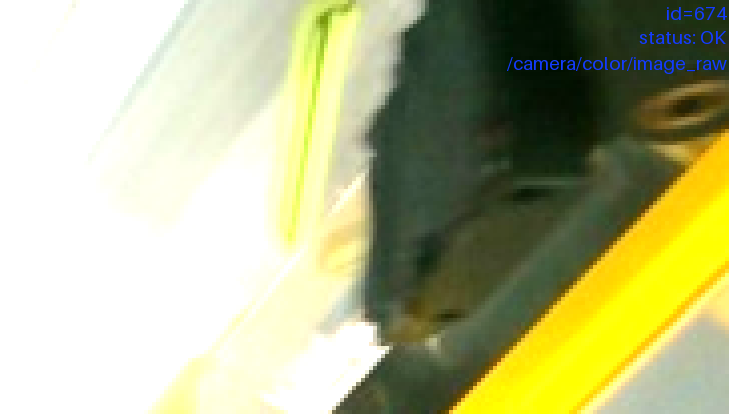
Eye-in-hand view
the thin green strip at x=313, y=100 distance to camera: 7.5 inches
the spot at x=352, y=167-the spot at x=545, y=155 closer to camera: The spot at x=545, y=155
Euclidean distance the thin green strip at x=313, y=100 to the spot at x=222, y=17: 1.6 inches
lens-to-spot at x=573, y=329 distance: 4.8 inches
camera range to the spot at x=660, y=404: 4.4 inches
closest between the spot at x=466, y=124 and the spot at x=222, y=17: The spot at x=466, y=124
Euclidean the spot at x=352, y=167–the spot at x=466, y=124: 6.0 inches
